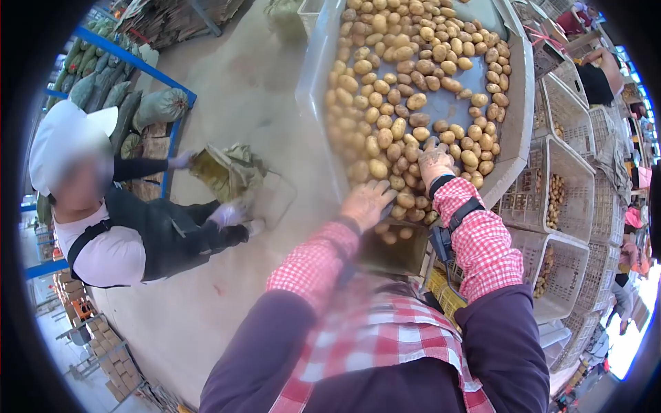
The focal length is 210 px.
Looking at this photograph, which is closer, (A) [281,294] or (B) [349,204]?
(A) [281,294]

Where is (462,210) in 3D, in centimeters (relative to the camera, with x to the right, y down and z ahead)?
(20.0, -0.4, 31.5)

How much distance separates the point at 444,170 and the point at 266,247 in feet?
4.421

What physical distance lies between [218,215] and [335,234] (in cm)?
48.9

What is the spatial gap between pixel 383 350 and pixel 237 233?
3.779 ft

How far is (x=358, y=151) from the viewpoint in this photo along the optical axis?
1.656ft

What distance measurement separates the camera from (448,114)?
0.475 metres

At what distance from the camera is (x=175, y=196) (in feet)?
4.661

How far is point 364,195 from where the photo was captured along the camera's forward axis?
1.587 feet

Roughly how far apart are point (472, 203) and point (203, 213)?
1.190 metres

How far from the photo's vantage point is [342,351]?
0.193m

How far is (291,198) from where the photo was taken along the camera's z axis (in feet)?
4.787

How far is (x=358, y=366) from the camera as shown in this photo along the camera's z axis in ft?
0.538

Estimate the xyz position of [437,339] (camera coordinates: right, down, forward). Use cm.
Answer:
(10.5, 14.1, 18.8)

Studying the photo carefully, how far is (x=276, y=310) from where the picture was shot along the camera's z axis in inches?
10.07

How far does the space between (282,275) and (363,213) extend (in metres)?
0.241

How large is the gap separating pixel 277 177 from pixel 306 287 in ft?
3.926

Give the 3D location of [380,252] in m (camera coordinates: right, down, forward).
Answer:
(0.171, 0.174, 0.920)

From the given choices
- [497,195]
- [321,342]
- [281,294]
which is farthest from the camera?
[497,195]

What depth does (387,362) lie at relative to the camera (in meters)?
0.162

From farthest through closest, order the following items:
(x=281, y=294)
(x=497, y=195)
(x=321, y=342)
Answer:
(x=497, y=195) > (x=281, y=294) > (x=321, y=342)

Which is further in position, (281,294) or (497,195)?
(497,195)
